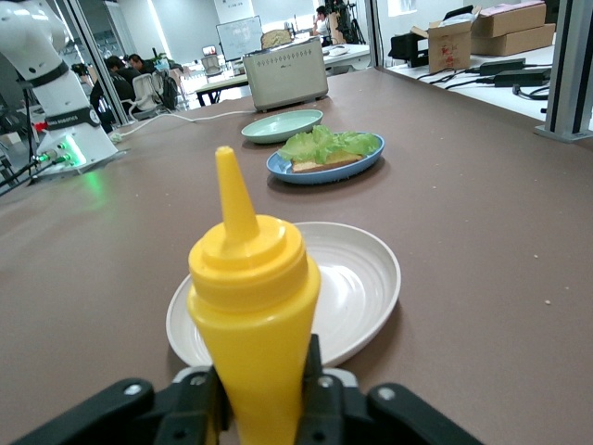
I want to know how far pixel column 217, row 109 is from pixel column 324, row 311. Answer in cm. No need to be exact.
129 cm
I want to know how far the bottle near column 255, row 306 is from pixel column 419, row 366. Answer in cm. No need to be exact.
18 cm
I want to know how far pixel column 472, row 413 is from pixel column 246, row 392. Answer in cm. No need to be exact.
16 cm
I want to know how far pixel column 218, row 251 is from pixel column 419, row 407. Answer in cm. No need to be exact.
7 cm
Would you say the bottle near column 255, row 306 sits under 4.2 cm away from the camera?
nope
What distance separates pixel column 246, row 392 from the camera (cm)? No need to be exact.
11 cm
